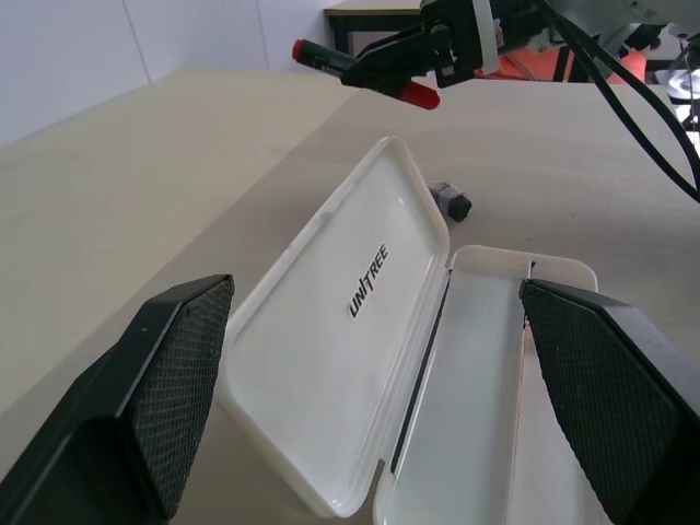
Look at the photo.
Q1. camera to point x=475, y=181 distance pls
(in cm) Round it.
A1. 40

Q2. Tell which is farther away: point x=412, y=352 or point x=211, y=375.
A2. point x=412, y=352

Q3. Point x=415, y=277 vs point x=486, y=278: is the first one nearer the camera?
A3. Yes.

